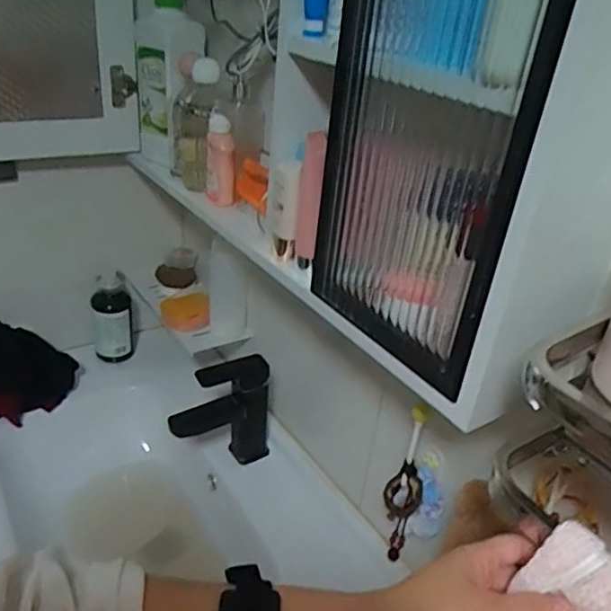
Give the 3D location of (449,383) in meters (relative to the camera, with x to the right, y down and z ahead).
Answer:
(0.112, 0.061, 0.459)

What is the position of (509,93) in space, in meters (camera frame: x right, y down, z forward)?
(0.129, -0.134, 0.379)

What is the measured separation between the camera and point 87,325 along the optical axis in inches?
42.35

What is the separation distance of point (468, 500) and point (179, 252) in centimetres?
70.0

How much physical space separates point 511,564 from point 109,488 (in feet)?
2.278

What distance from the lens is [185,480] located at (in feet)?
2.977

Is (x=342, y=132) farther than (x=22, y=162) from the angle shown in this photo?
No

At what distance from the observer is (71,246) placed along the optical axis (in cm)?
103.4

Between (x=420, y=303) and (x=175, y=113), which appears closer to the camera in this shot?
(x=420, y=303)

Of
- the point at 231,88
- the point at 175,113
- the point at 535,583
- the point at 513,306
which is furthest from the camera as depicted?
the point at 175,113

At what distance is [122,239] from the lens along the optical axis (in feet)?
3.523

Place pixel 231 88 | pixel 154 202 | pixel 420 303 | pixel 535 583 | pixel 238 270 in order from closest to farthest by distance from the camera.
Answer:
pixel 535 583 < pixel 420 303 < pixel 231 88 < pixel 238 270 < pixel 154 202

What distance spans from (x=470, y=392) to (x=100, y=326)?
2.483 ft

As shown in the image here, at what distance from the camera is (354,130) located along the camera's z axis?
518mm

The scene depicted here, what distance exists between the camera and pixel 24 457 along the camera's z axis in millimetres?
896

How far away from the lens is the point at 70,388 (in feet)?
3.150

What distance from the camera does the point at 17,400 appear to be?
961 mm

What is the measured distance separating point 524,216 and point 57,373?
0.814 metres

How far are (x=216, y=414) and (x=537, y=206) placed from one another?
0.571 m

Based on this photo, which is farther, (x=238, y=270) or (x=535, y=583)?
(x=238, y=270)

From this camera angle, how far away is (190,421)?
82.9 centimetres

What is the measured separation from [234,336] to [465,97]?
63.6 centimetres

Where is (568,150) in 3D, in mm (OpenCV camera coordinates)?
(166, -98, 378)
